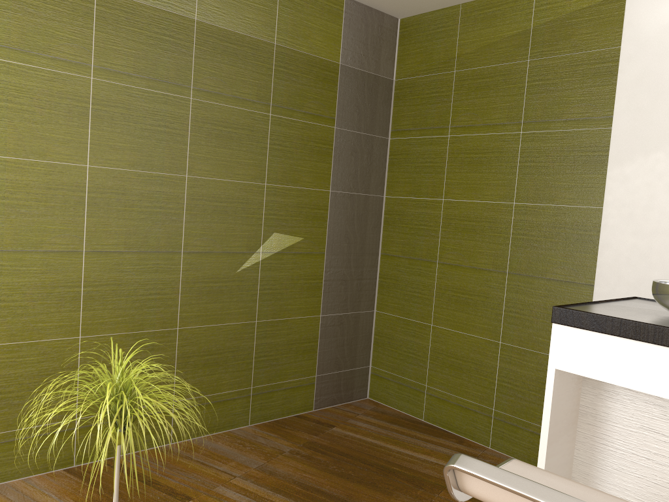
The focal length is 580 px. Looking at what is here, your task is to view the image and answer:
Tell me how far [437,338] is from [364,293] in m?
0.63

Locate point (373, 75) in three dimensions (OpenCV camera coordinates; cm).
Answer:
(27, -121, 399)

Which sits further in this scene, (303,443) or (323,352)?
(323,352)

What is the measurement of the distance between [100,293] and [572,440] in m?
2.23

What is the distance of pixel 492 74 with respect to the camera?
3.54 meters

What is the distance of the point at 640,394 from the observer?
6.00 ft

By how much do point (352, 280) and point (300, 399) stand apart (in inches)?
34.9

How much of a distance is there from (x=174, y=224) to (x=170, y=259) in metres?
0.19

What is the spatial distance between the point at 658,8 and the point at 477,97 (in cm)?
107

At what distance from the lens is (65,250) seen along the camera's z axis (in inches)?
109

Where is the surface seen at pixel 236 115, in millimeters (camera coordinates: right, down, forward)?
(-561, -773, 3303)

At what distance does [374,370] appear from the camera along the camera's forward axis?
4259mm

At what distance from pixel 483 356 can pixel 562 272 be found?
73cm

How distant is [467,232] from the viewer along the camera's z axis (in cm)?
367

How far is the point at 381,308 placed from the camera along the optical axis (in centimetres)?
422

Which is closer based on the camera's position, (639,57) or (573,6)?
(639,57)

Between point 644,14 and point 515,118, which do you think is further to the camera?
point 515,118

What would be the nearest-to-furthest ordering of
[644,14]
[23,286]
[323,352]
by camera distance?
[23,286] → [644,14] → [323,352]

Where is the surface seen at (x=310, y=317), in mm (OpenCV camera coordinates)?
(-158, 440, 3843)

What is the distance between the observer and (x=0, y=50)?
2.50 meters

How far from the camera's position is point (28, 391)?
272 cm

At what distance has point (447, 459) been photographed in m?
3.33

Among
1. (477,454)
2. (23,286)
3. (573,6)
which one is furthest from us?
(477,454)
